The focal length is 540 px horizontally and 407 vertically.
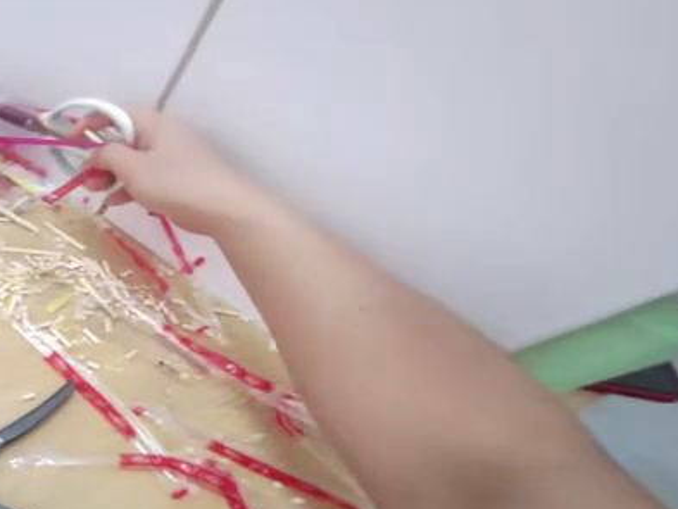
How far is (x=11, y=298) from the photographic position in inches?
15.07

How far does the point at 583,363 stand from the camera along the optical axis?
0.437 meters

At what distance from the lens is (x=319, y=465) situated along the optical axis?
41.1cm

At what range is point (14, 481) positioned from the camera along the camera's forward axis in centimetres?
27.8

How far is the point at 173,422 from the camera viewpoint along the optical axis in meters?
0.374

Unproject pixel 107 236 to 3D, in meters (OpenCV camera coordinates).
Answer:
(-0.167, -0.033, 0.486)

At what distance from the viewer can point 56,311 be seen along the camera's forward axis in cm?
39.5

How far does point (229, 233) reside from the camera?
1.138ft

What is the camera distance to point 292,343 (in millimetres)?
336

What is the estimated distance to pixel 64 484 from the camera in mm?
297

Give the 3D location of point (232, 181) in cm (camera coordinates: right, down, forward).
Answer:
(-4.9, -5.8, 35.2)
